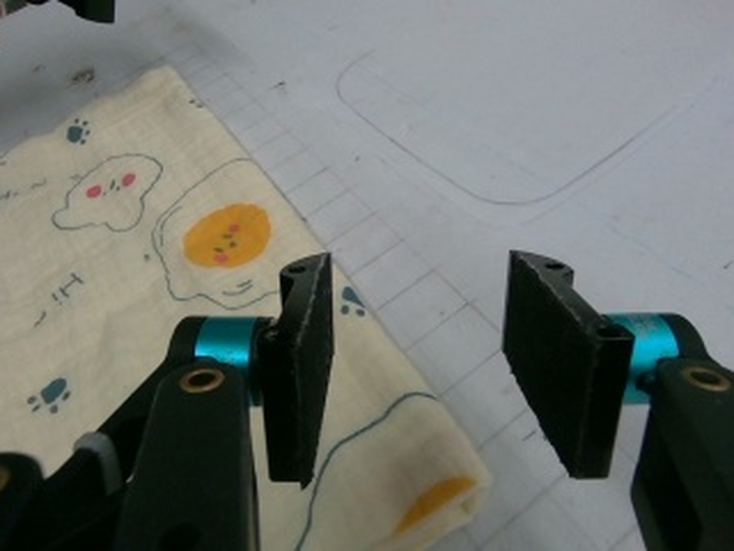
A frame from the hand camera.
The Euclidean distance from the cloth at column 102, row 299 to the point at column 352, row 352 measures 5in.
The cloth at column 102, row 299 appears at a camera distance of 8in.
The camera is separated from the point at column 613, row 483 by 5in.
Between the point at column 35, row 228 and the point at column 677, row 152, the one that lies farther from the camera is the point at column 35, row 228.
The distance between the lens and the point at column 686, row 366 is 3in.
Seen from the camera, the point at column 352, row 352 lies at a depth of 6in.
